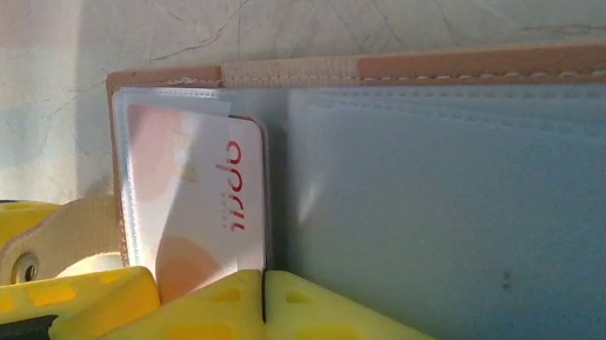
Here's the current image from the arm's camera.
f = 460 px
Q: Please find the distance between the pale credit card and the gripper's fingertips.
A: About 0.030 m.
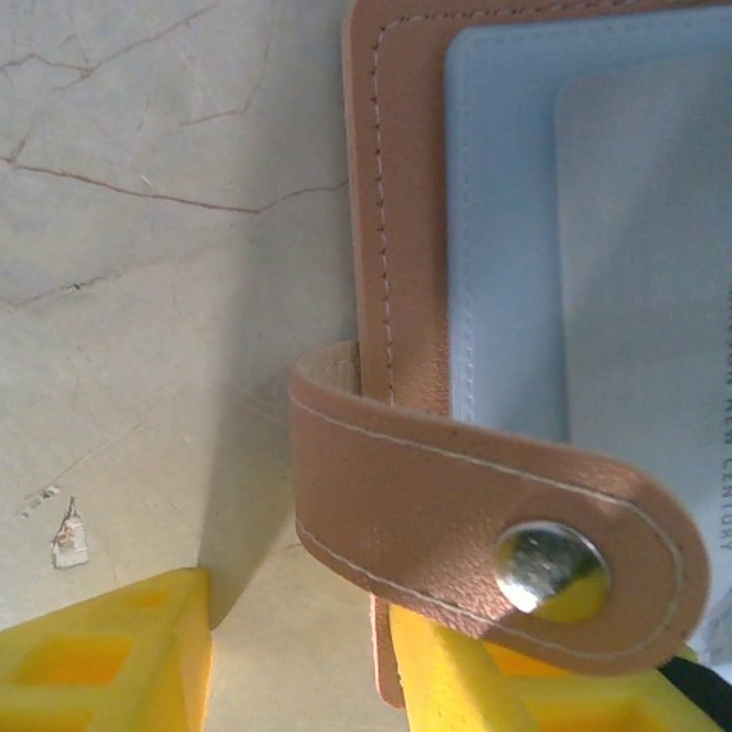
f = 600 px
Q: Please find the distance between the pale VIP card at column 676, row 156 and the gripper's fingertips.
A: About 0.077 m.
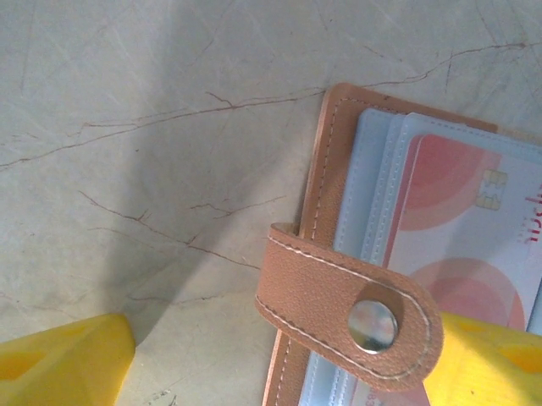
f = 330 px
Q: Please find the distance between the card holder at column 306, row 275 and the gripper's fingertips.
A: About 0.027 m.
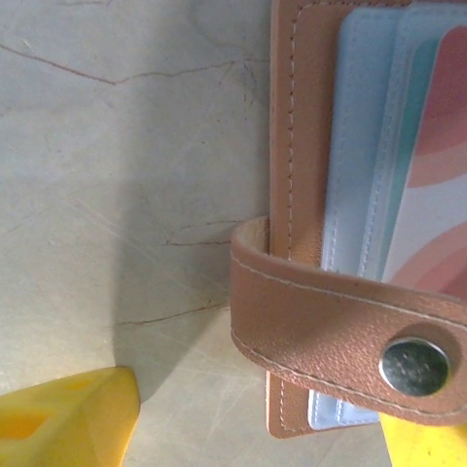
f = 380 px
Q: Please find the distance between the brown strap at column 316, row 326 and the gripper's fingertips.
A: About 0.046 m.
